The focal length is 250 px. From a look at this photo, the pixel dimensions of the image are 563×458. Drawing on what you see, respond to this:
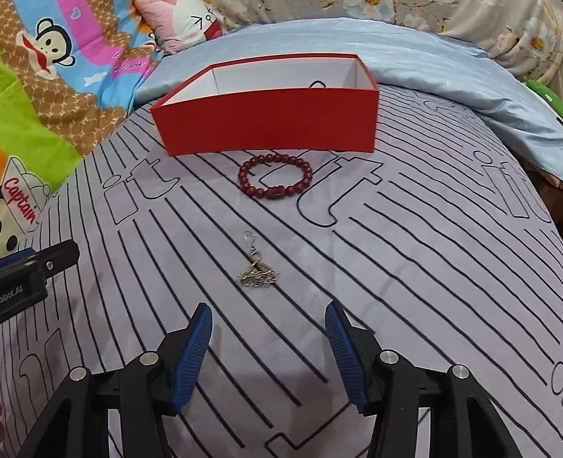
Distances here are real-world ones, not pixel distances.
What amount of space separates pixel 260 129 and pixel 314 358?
199 mm

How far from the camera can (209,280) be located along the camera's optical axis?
16.0 centimetres

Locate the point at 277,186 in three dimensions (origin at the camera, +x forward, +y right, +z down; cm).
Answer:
(21.1, -0.3, -3.6)

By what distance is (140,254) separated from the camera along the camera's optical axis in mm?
181

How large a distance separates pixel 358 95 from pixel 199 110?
0.478 feet

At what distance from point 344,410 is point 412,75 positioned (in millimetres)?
466

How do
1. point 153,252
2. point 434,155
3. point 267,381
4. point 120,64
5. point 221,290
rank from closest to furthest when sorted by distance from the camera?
point 267,381 < point 221,290 < point 153,252 < point 434,155 < point 120,64

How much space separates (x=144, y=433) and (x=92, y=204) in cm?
27.9

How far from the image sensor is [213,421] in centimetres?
10.1

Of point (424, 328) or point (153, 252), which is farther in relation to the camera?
point (153, 252)

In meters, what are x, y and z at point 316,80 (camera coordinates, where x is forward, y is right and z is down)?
(0.336, 0.055, -0.224)

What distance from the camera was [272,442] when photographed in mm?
92

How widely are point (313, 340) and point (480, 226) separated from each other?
158mm

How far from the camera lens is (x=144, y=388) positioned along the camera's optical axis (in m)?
0.055

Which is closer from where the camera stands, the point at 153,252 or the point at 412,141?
the point at 153,252

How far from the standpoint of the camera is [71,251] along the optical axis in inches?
5.24

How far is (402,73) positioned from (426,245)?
346 mm

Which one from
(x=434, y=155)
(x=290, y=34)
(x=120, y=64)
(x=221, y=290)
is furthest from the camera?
(x=290, y=34)

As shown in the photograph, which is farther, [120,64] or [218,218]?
[120,64]

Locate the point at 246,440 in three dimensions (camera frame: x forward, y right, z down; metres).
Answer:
(0.093, -0.016, 0.104)

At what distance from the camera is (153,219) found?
0.204 metres

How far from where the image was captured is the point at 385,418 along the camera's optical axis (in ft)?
0.159

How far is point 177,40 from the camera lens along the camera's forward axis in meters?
0.717
